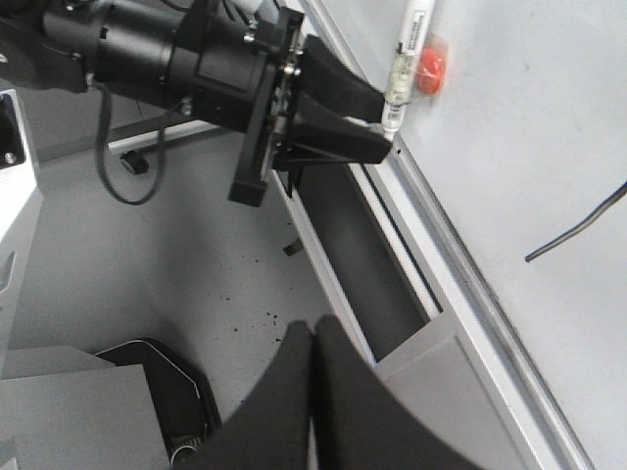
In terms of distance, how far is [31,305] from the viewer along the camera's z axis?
1137 mm

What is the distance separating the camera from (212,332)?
1.14 meters

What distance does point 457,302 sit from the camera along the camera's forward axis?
365 mm

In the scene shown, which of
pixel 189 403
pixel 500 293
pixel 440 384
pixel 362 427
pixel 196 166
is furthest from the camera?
pixel 196 166

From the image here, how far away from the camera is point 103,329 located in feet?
3.68

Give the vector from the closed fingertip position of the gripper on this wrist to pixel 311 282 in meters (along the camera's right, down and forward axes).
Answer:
(-0.016, 0.115, 1.104)

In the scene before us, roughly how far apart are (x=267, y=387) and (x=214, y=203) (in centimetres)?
125.1

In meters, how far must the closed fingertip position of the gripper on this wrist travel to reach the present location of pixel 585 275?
0.18

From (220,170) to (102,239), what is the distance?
0.35m

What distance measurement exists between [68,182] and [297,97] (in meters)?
1.21

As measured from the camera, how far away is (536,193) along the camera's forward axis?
0.25 meters

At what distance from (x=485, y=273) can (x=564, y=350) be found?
0.07m

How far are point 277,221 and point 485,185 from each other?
102.3cm

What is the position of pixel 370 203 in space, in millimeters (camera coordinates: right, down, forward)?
(52, -21, 466)

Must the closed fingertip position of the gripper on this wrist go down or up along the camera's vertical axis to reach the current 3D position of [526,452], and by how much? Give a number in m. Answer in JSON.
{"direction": "down", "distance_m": 0.125}

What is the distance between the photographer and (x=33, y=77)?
27.3 centimetres

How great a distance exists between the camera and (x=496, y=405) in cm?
35.0

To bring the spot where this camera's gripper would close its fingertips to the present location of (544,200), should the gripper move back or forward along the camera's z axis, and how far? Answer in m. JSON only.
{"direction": "forward", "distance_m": 0.127}

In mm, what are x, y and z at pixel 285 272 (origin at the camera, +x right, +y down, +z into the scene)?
(-81, 123, 1228)

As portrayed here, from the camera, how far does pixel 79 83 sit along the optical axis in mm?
274

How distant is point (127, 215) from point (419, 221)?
104.4 cm

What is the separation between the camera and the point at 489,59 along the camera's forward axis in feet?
0.82

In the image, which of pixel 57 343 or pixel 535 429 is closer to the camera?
pixel 535 429

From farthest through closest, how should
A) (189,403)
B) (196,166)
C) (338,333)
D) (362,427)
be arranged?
(196,166)
(189,403)
(338,333)
(362,427)

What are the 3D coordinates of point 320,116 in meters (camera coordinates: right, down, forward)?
(0.002, -0.062, 0.275)

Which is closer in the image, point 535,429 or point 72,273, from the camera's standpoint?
point 535,429
